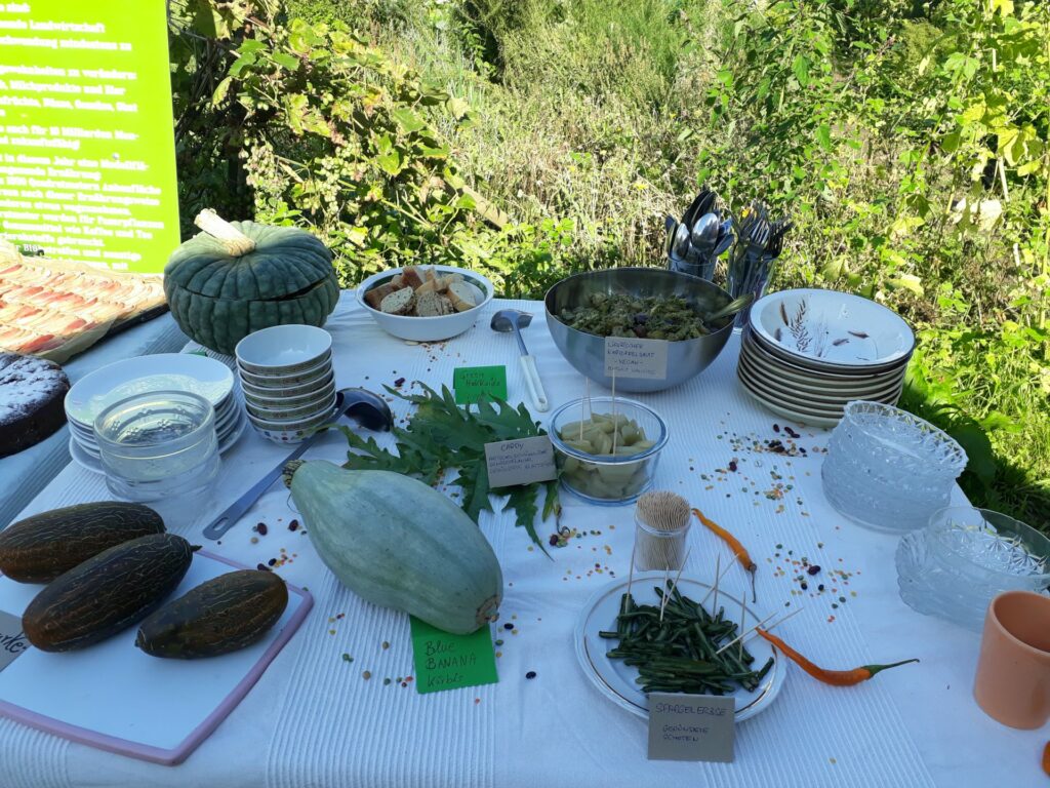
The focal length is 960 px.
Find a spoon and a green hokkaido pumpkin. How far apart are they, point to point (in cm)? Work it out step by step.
Spoon: pixel (345, 403), depth ~ 120.0 cm
Green hokkaido pumpkin: pixel (248, 280), depth ~ 133.5 cm
Gap across the image ~ 23.3 cm
Depth gap = 133.5 - 120.0 = 13.5 cm
Distance = sqrt(gap across the image**2 + depth gap**2) = sqrt(23.3**2 + 13.5**2) = 26.9 cm
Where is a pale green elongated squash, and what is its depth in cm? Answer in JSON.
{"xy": [398, 544], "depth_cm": 89.3}
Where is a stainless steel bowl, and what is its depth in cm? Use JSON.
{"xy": [637, 285], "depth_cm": 140.9}
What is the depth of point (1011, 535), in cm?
93.3
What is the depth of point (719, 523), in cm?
106.1
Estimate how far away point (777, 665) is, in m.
0.86
